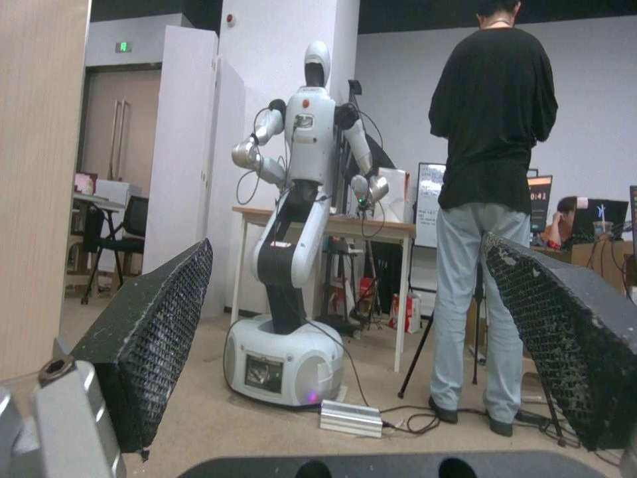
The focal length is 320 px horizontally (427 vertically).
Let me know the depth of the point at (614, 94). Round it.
395 centimeters

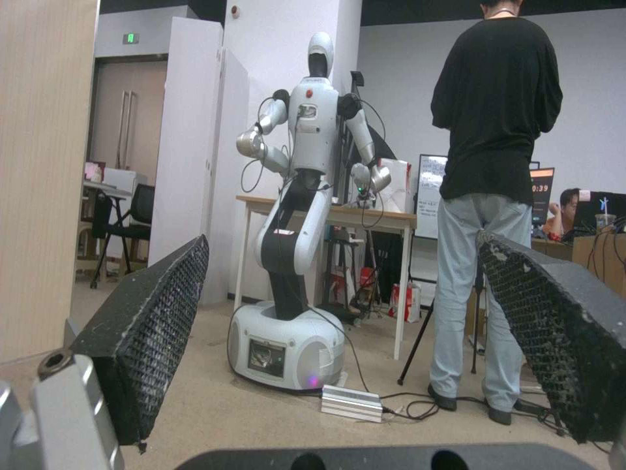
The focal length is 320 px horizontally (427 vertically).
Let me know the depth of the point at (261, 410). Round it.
121 centimeters

